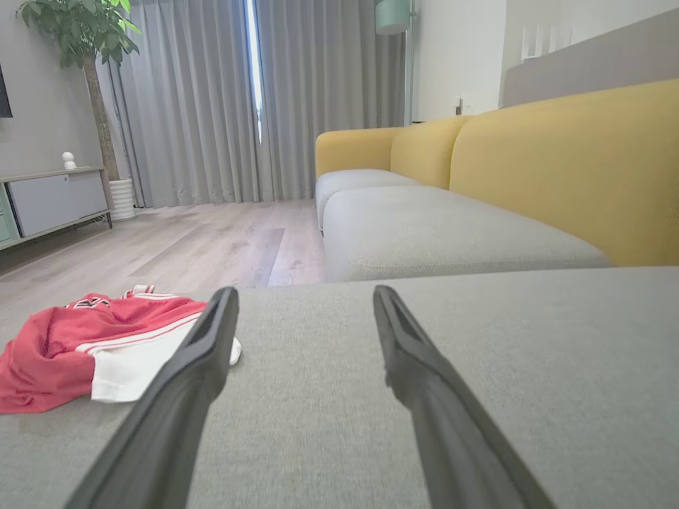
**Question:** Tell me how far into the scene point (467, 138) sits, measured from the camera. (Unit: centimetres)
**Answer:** 156.4 centimetres

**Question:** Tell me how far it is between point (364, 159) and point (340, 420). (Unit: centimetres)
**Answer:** 276.6 centimetres

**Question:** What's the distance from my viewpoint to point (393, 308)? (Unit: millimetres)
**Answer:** 93 millimetres

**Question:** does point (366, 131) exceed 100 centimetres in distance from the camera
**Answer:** Yes

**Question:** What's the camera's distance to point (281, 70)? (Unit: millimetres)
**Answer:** 3423 millimetres

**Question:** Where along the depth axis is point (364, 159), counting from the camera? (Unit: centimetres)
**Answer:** 286.1 centimetres

